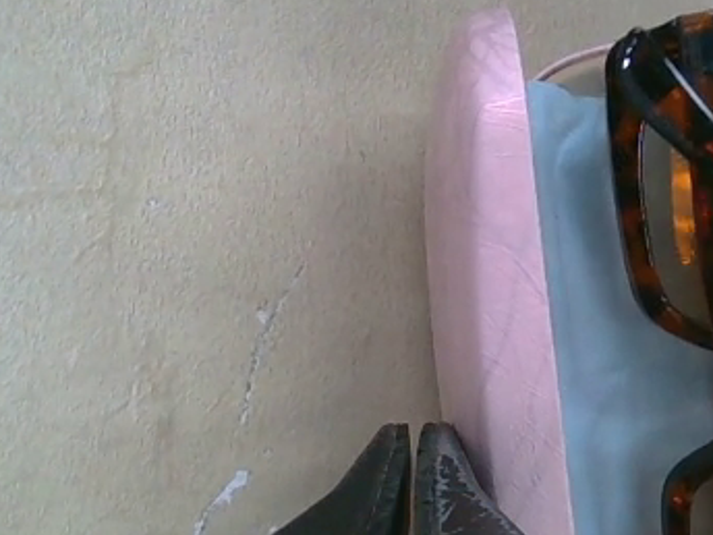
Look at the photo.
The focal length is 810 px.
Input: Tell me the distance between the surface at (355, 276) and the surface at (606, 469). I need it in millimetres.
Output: About 71 millimetres
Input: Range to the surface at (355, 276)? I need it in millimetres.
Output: About 183 millimetres
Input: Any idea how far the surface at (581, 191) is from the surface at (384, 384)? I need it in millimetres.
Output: About 63 millimetres
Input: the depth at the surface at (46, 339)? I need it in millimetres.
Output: About 165 millimetres
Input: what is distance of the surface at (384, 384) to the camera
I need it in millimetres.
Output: About 184 millimetres
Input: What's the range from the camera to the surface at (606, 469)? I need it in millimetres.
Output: About 174 millimetres
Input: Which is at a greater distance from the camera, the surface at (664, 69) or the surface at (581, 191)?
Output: The surface at (581, 191)
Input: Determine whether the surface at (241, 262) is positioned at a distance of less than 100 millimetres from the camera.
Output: Nope
